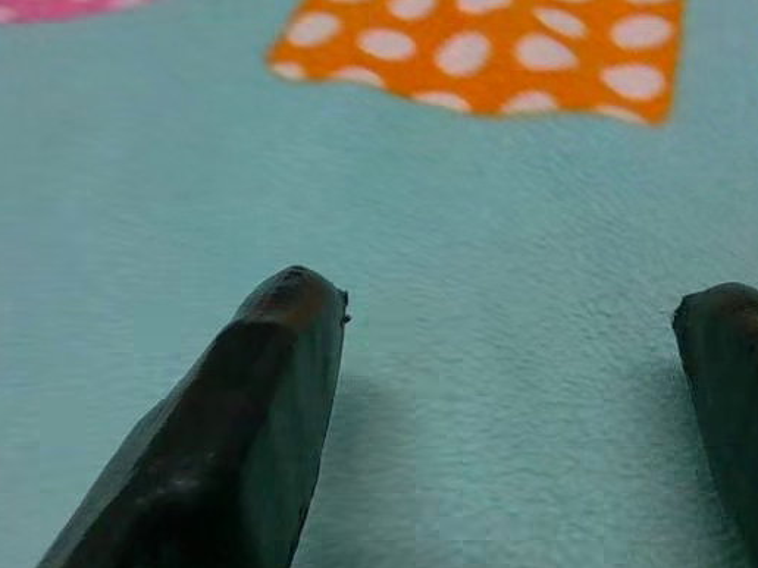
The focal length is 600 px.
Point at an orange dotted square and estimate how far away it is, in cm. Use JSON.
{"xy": [492, 19], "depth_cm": 20.6}
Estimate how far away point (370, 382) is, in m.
0.123
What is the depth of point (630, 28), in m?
0.202
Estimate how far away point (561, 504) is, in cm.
10.7
